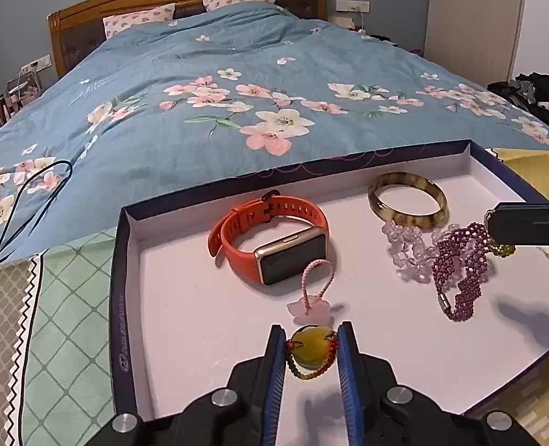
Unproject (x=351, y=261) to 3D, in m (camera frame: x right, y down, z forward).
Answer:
(0.047, 0.023, 0.197)

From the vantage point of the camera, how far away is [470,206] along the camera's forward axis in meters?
0.232

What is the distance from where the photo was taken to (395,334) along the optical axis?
0.155m

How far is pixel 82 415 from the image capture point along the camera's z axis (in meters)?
0.128

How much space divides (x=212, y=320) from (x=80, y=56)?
219.3 cm

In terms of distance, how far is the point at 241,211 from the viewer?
0.696ft

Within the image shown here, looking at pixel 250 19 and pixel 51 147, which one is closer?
pixel 51 147

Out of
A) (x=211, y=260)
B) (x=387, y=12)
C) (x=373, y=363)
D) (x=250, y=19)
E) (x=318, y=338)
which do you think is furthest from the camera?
(x=387, y=12)

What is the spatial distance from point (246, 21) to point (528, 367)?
1.807m

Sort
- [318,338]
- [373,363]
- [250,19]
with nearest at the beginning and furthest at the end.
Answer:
[373,363] < [318,338] < [250,19]

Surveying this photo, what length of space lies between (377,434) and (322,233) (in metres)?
0.127

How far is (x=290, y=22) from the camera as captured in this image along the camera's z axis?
4.934 ft

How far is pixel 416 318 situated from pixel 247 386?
0.374 ft

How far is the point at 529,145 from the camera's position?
19.96 inches

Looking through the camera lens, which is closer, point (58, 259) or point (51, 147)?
point (58, 259)

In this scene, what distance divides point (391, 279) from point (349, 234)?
44mm

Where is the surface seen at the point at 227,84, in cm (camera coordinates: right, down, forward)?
(-11.1, -31.3, 69.8)

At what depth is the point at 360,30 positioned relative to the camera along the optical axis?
1919 millimetres

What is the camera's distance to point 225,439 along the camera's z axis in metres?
0.066

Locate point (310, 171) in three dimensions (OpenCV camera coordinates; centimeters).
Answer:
(2.6, -3.7, 23.5)

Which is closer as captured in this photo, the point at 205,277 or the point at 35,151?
the point at 205,277

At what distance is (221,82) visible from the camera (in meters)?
0.700

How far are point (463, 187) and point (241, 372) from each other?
24.8 centimetres
